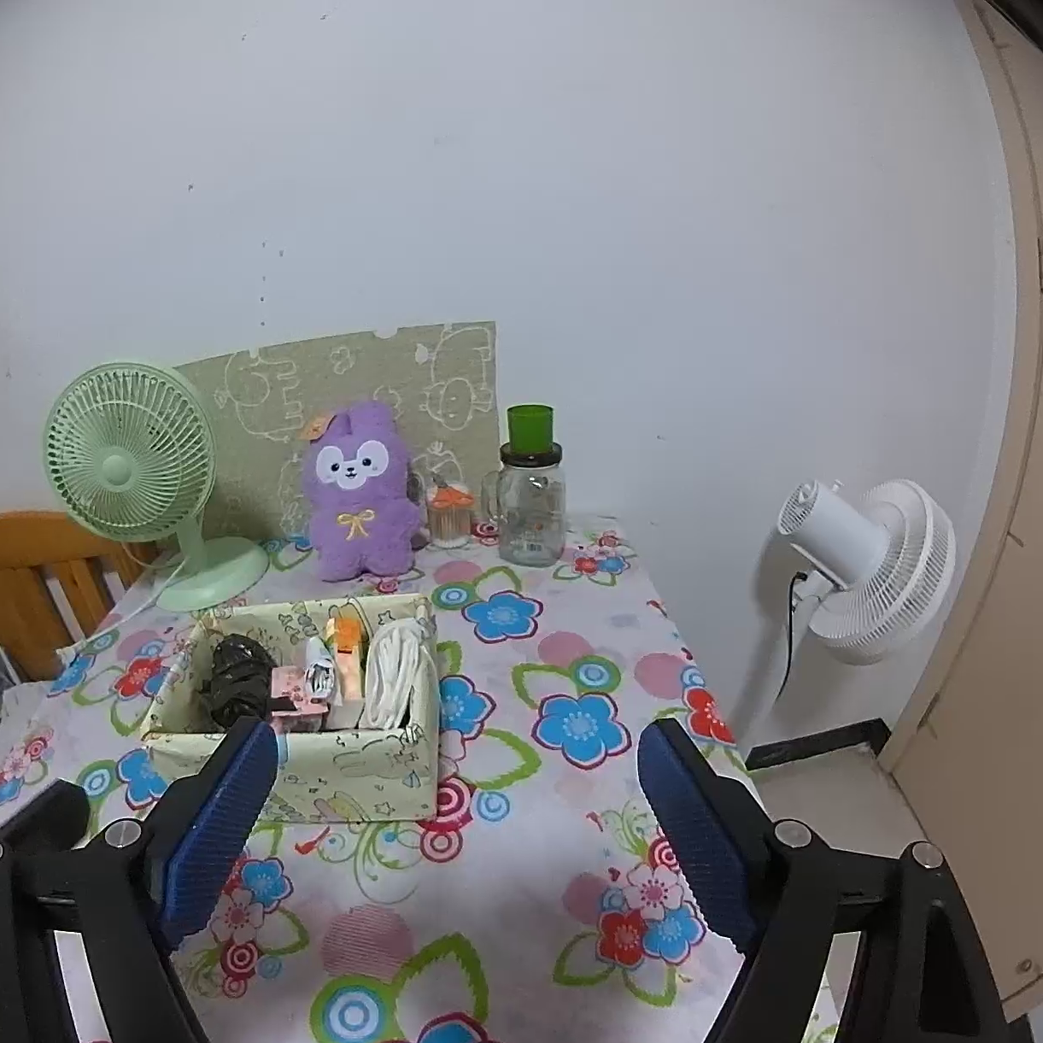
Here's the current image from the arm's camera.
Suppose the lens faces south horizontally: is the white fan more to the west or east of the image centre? west
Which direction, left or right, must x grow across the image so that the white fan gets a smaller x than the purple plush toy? left
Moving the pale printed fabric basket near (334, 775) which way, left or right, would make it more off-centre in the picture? left
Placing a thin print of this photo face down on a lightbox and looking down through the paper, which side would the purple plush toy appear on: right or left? right
